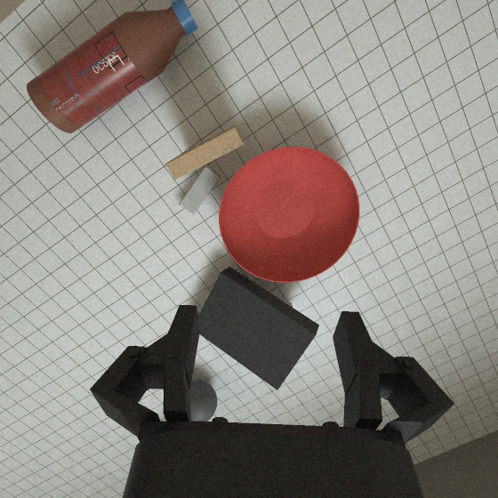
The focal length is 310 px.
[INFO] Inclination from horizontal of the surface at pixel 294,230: 1 deg
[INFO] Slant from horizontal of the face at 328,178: 41 deg
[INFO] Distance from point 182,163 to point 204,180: 12.6 cm
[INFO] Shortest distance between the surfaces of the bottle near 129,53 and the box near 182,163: 8.0 cm
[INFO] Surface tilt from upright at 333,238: 44 deg
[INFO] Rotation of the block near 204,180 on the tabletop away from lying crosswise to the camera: 52 deg
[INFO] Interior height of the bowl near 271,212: 4.6 cm
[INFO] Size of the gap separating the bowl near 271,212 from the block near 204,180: 2.5 cm
